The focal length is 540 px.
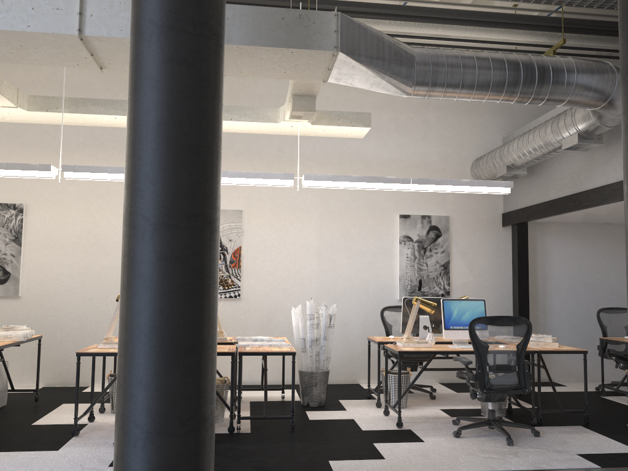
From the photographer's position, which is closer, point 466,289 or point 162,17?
point 162,17

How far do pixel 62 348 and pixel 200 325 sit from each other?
4.96 m

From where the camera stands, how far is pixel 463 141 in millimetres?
7833

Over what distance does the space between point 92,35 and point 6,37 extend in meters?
0.61

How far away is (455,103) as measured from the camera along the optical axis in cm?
786

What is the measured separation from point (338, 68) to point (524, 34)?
378cm

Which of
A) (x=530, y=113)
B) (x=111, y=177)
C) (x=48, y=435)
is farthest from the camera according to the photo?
(x=530, y=113)

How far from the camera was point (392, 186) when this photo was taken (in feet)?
19.7

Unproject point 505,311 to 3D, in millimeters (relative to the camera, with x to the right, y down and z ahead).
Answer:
(2721, 956, 7721)

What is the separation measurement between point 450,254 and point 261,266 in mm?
2664

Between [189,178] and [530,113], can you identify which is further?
[530,113]

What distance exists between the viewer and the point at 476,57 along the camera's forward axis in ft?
13.6

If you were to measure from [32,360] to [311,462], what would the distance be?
179 inches

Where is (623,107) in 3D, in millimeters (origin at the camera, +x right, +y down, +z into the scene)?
(2022, -890, 3553)

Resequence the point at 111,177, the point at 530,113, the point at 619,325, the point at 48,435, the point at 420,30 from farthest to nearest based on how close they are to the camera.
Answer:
the point at 530,113, the point at 619,325, the point at 420,30, the point at 111,177, the point at 48,435

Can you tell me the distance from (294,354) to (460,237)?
372 centimetres

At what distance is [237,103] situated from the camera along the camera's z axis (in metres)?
7.47

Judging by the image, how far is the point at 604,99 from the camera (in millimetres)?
4379

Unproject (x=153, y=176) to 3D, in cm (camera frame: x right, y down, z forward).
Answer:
(-83, -35, 282)

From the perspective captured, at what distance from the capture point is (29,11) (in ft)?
12.0

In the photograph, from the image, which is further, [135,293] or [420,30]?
[420,30]

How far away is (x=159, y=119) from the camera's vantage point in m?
2.84

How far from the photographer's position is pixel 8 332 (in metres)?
5.48
